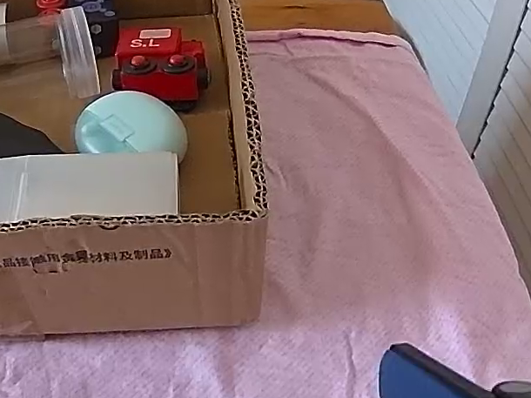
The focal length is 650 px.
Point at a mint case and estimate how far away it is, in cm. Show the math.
Pixel: (129, 124)
Edge pixels: (76, 120), (185, 128)
Size in pixels = sqrt((185 - 76)^2 + (128 - 120)^2) = 109 px
Physical size: about 5.6 cm
Distance from the camera = focal length * physical size / size in pixels = 650 * 5.6 / 109 = 33.4 cm
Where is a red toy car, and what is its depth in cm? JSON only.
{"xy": [161, 64], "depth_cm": 35.0}
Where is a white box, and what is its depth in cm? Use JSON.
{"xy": [82, 185], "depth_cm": 27.5}
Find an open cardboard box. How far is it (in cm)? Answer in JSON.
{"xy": [22, 286], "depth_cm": 25.3}
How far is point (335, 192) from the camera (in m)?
0.34
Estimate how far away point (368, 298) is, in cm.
29.7
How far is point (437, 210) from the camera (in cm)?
32.7
